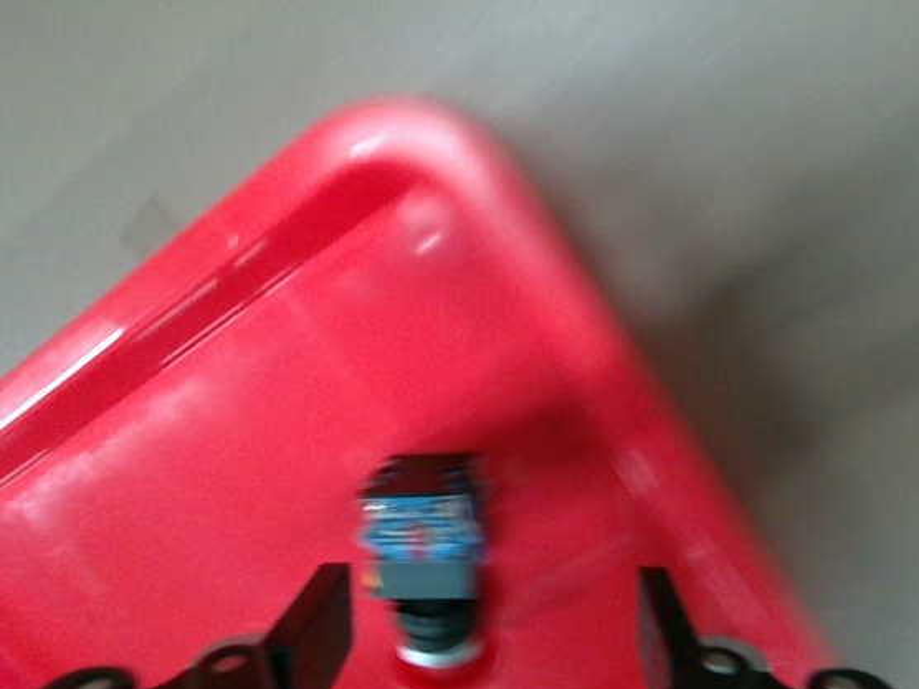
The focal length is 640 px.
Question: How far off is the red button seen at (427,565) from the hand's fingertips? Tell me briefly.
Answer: roughly 0.051 m

